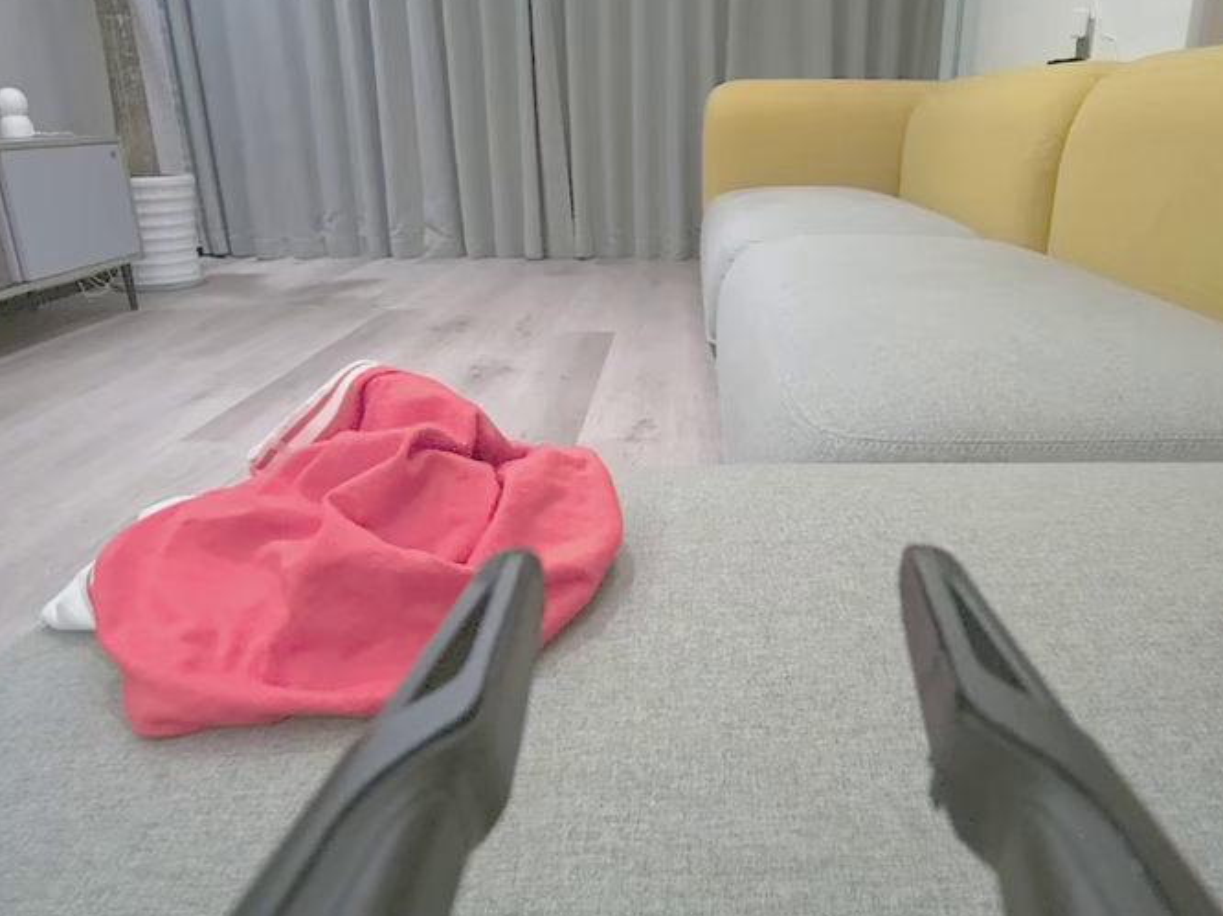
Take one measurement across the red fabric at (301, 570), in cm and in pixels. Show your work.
Actual span ≈ 19.2 cm
Opposite edges: (109, 650), (587, 452)
Apparent span = √((587 - 109)² + (650 - 452)²) = 517 px
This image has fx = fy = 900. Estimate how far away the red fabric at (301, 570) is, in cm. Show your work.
Depth = focal length · actual span / apparent span = 900 · 19.2 / 517 = 33.4 cm
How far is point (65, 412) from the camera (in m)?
1.821
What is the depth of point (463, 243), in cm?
373.0
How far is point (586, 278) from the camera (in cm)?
327.6
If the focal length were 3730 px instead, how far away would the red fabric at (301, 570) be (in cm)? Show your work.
Depth = focal length · actual span / apparent span = 3730 · 19.2 / 517 = 138.5 cm
